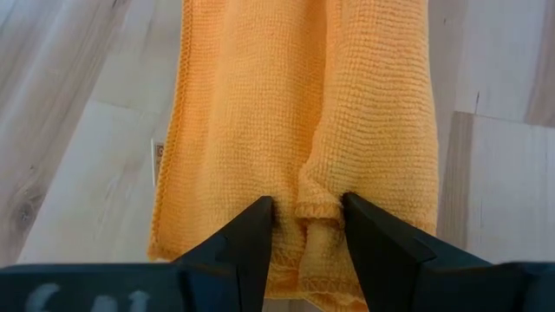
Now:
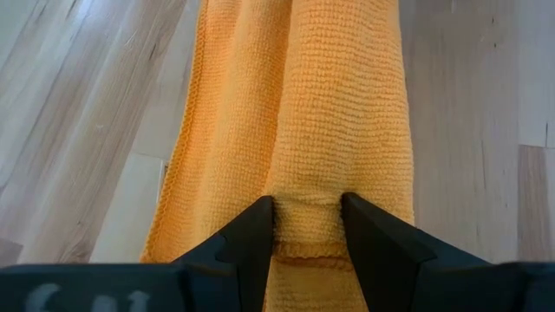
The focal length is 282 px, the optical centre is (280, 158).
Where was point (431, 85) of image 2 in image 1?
hidden
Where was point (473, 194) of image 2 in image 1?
hidden
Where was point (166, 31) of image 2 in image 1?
out of view
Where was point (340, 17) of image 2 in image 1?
out of view
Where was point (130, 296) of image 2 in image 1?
on the gripper
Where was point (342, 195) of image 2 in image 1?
on the gripper
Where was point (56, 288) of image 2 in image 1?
on the gripper
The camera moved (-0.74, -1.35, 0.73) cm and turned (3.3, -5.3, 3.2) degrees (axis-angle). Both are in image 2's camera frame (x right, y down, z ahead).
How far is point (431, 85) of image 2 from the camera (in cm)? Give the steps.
Same point in image 1: hidden, so can't triangulate
Depth by eye ≈ 12.5 cm
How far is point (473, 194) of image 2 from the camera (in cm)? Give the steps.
Same point in image 1: hidden, so can't triangulate
Depth by eye ≈ 11.1 cm
